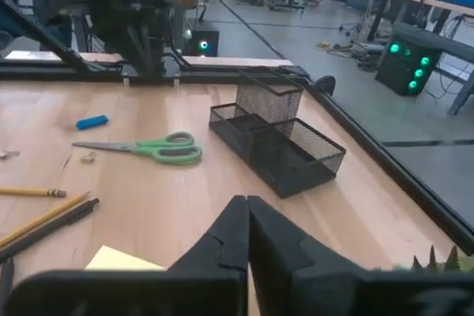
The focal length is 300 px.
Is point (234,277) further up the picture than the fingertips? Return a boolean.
False.
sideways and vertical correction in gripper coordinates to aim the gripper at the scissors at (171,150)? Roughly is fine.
Left: 8 centimetres, down: 8 centimetres.
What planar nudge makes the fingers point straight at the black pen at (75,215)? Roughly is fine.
Left: 17 centimetres, down: 12 centimetres.
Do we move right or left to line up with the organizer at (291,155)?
Right.
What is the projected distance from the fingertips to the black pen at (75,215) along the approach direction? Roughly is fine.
20 centimetres.
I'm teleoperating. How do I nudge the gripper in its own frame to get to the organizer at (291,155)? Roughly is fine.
Right: 11 centimetres, down: 10 centimetres, forward: 36 centimetres.
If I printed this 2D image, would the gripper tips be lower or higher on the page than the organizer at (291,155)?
Lower.
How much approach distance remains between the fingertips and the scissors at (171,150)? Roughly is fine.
33 centimetres.
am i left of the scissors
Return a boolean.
False
